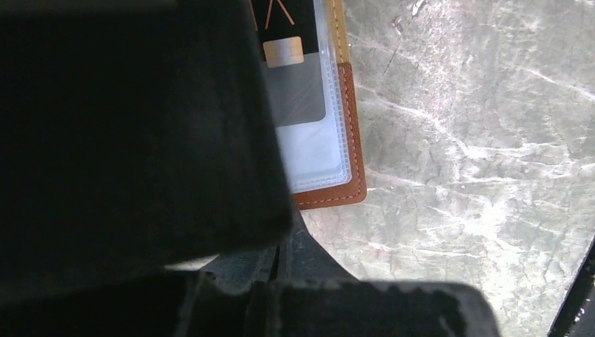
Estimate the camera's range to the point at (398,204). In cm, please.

~15 cm

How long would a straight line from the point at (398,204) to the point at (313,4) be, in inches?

~3 in

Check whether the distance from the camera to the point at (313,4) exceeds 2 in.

Yep

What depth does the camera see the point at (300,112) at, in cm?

~12 cm

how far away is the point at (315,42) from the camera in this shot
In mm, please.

~107 mm

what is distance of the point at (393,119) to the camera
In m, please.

~0.13 m

